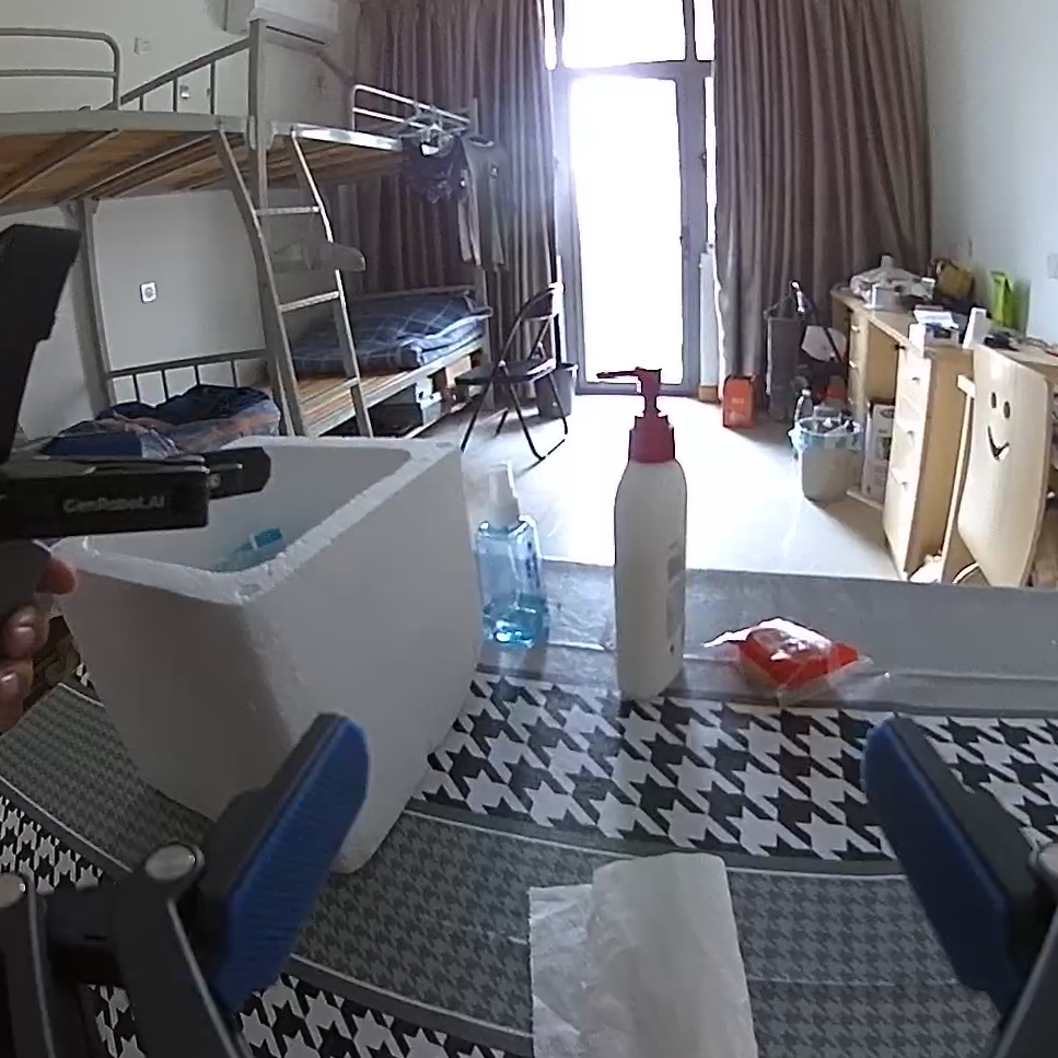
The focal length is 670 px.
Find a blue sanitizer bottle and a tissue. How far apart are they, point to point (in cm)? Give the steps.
Blue sanitizer bottle: at (506, 545), depth ≈ 43.3 cm
Tissue: at (634, 955), depth ≈ 22.8 cm
Gap in the image plane ≈ 17.8 cm
Depth gap = 43.3 - 22.8 = 20.5 cm
Straight-line distance = √(gap in the image plane² + depth gap²) = √(17.8² + 20.5²) = 27.1 cm
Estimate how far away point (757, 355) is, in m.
3.55
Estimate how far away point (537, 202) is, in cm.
342.4
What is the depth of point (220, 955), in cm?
5.7
